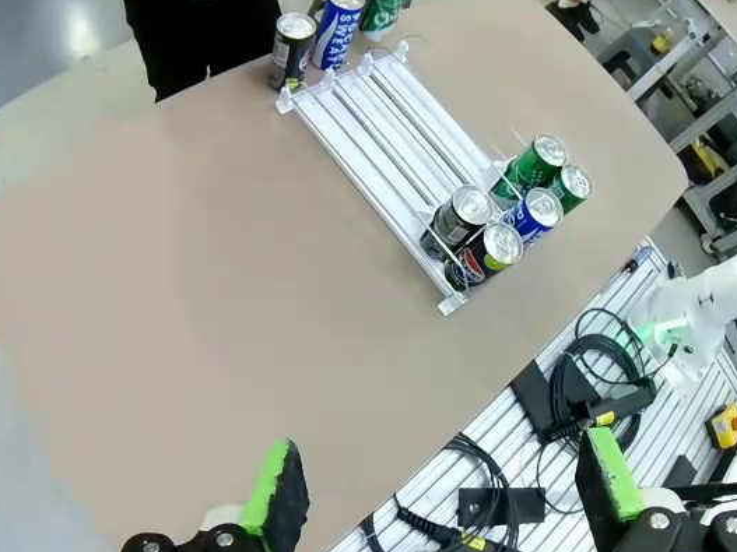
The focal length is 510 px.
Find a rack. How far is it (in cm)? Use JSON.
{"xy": [403, 151], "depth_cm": 70.5}
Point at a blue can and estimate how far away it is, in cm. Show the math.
Location: (537, 214)
Opposite edges: (517, 230), (555, 197)
Size in pixels = sqrt((555 - 517)**2 + (230 - 197)**2) = 50 px
Real size ~ 6.2 cm
Depth = focal length * real size / size in pixels = 510 * 6.2 / 50 = 63.2 cm
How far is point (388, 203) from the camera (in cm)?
66.9
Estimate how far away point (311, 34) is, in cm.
59.0
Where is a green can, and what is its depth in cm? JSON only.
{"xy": [388, 2], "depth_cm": 65.6}
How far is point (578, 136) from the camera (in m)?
0.86
